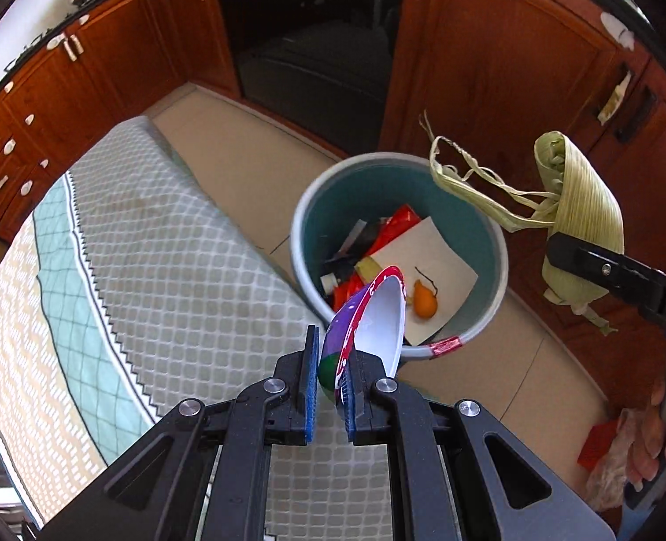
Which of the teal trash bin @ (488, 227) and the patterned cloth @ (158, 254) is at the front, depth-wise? That's the patterned cloth.
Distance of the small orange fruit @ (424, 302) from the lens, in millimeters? That's 325 millimeters.
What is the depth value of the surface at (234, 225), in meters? Somewhere near 0.219 meters.
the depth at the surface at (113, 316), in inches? 6.6 inches.
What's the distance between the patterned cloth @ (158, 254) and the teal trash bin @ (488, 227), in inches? Looks like 13.2 inches.
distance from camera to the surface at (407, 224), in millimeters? Close to 343 millimeters.
